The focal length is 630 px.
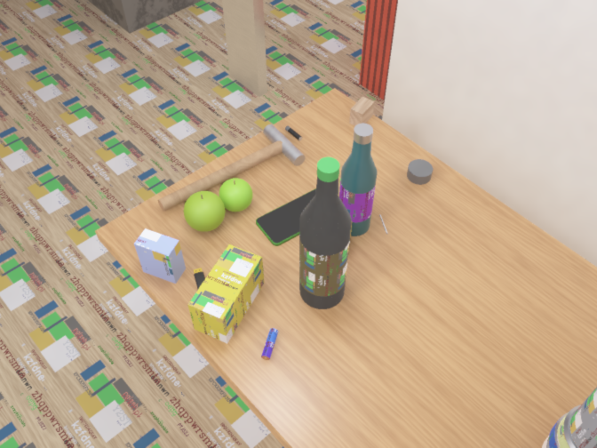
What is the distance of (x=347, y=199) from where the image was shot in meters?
1.067

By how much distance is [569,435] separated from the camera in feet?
2.625

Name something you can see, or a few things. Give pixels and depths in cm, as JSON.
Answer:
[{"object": "hammer", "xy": [237, 167], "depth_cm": 121.5}, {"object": "battery", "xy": [269, 344], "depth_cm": 98.4}, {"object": "box", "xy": [226, 293], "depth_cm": 97.1}, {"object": "cylinder", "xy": [419, 172], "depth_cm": 120.7}]

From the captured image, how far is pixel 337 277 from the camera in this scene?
0.979 meters

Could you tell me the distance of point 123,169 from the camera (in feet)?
7.497

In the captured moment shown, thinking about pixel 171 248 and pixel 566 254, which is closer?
pixel 171 248

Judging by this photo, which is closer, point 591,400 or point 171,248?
point 591,400

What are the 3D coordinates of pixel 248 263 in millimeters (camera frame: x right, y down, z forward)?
(-80, 63, 1007)

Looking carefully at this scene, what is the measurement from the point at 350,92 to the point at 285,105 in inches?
10.87

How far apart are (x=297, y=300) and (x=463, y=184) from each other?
1.368 feet

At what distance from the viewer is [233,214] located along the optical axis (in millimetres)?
1170

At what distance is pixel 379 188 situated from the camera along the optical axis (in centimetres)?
121.1

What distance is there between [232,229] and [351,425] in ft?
1.362

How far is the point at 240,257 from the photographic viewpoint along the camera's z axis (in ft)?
3.328

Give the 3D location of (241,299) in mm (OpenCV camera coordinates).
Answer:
(-90, 118, 989)

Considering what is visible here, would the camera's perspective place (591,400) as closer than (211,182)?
Yes

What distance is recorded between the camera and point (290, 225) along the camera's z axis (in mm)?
1143

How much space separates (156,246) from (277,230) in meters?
0.224
